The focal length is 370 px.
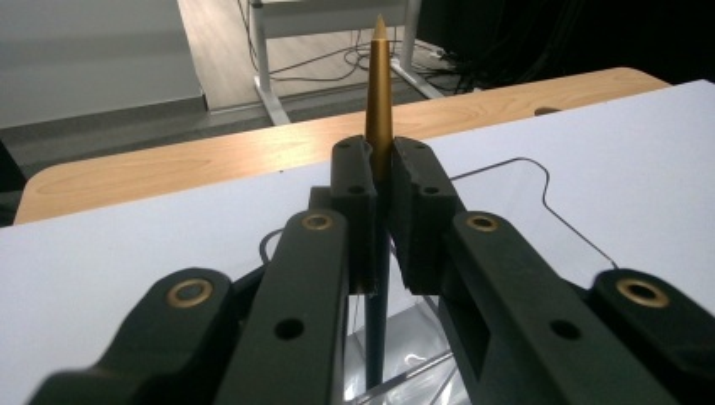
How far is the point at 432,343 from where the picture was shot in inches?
8.03

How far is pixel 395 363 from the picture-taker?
19.5 cm

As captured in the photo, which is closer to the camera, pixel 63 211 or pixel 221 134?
pixel 63 211

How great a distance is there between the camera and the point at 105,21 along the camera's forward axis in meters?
1.252

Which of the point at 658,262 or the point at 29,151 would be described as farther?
the point at 29,151

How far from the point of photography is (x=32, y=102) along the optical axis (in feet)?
4.284

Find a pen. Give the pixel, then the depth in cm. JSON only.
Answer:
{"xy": [378, 93], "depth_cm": 10.8}

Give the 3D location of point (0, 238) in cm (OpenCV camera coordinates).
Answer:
(-23.5, 2.4, 24.0)

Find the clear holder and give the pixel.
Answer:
(506, 181)

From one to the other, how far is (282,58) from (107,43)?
925mm

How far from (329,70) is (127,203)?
74.06 inches

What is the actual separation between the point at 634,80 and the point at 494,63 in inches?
49.42

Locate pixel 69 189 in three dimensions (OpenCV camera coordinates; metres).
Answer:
(-0.243, -0.011, 0.307)

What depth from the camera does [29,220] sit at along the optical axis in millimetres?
281

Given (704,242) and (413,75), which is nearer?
(704,242)

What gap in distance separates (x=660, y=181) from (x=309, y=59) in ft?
6.519

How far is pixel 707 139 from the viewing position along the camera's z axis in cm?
39.0

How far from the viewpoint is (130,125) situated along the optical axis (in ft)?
4.861

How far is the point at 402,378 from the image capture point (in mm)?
92
